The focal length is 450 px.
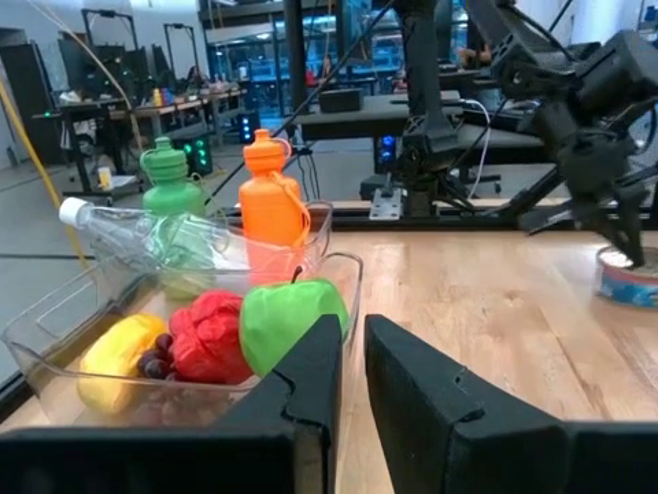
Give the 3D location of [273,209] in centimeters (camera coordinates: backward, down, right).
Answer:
(-51.4, -4.4, -6.5)

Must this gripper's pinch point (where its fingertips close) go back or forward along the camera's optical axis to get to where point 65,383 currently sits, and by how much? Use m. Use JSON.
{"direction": "forward", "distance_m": 0.199}

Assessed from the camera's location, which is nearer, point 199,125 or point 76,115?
point 76,115

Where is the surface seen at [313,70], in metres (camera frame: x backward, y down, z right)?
(-1.257, -0.498, -0.046)

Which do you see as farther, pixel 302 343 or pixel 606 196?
pixel 606 196

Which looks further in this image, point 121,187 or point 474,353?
point 121,187

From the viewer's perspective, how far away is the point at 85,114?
4314mm

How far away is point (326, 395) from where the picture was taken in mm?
67

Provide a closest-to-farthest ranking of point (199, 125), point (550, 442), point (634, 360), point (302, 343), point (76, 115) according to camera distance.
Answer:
point (550, 442) < point (302, 343) < point (634, 360) < point (76, 115) < point (199, 125)

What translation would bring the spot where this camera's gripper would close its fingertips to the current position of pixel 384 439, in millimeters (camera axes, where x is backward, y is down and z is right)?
(21, 18, 6)

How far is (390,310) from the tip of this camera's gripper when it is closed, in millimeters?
421

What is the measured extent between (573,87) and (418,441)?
0.544 meters

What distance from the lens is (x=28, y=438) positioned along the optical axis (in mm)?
33

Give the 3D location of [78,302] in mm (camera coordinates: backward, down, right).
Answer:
(-411, 53, -240)

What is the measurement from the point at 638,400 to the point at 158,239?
0.474m

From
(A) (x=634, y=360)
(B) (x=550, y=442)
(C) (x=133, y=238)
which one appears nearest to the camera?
(B) (x=550, y=442)

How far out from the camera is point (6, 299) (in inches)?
100.19

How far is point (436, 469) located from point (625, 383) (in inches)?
16.16

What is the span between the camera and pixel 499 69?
542 mm

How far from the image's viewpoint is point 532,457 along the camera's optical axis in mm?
41

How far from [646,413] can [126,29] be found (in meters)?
5.843

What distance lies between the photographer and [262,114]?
5300 millimetres

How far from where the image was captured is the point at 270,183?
51.6 cm

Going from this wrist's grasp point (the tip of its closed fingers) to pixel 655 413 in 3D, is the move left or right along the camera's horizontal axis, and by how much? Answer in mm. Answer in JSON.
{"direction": "right", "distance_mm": 250}

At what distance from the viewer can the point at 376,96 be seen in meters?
1.428

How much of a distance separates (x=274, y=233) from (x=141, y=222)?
0.151m

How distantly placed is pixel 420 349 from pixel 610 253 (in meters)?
0.546
